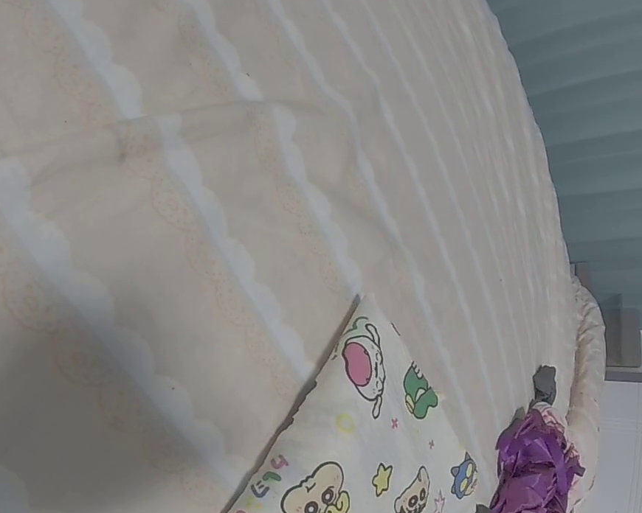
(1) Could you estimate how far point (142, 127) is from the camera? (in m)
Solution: 0.165 m.
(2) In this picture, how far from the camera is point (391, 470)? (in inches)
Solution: 8.6 in.
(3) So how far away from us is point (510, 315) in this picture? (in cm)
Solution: 56.9 cm.
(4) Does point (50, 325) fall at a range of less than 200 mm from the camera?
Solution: Yes.
